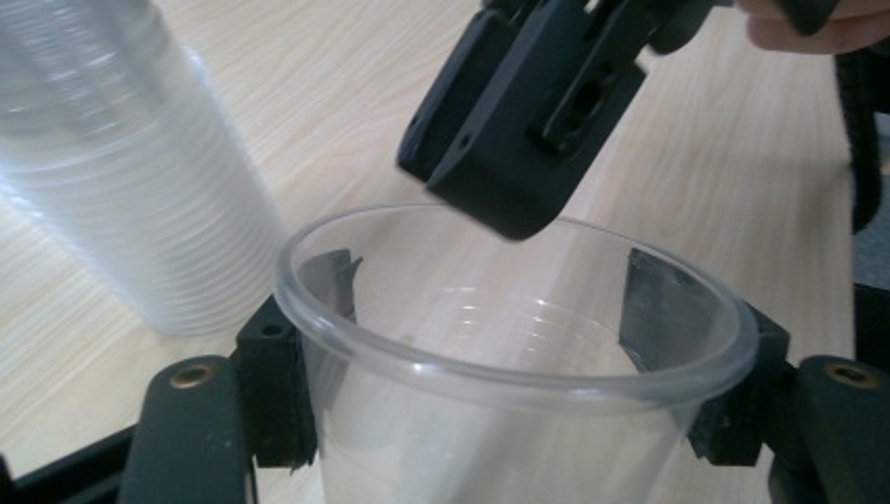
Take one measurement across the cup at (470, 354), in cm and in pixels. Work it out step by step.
Actual size ≈ 6.9 cm
Opposite edges: (305, 354), (752, 354)
Apparent size = 752 - 305 = 447 px
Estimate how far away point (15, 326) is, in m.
0.203
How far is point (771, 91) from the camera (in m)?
0.276
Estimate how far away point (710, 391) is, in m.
0.063
